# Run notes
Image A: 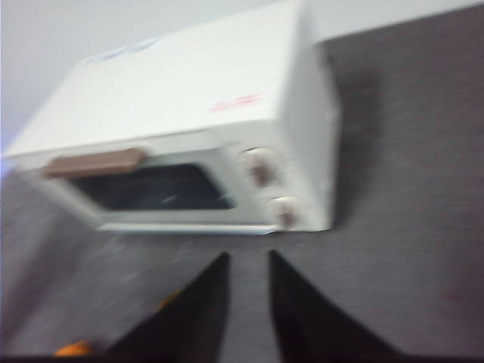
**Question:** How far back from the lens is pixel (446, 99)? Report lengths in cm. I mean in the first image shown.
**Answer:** about 46.7 centimetres

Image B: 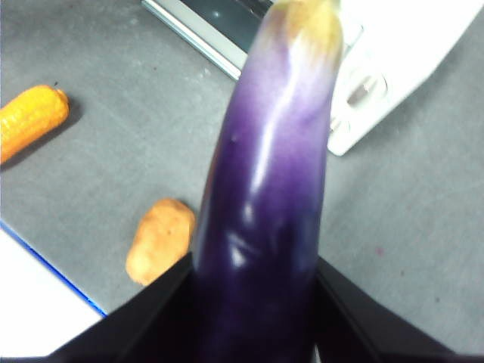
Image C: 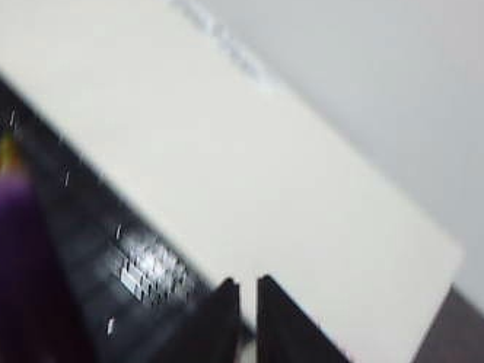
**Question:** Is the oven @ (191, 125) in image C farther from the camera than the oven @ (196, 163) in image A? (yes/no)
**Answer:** yes

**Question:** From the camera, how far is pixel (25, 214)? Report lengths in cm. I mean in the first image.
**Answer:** about 69.7 centimetres

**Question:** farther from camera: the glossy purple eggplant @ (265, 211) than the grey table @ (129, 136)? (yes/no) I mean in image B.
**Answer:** no

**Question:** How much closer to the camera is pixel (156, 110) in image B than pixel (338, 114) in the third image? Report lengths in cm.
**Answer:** 34.0 centimetres

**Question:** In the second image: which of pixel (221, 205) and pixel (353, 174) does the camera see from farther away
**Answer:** pixel (353, 174)

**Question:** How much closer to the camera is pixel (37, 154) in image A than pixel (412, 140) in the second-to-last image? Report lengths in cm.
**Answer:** 9.7 centimetres

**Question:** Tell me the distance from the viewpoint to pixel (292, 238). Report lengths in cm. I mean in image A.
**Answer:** about 42.3 centimetres

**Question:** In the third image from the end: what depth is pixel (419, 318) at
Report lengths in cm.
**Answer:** about 31.7 centimetres

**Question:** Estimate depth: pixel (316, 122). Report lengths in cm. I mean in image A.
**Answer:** about 35.9 centimetres

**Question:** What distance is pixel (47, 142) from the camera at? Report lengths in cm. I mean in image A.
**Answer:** about 38.7 centimetres

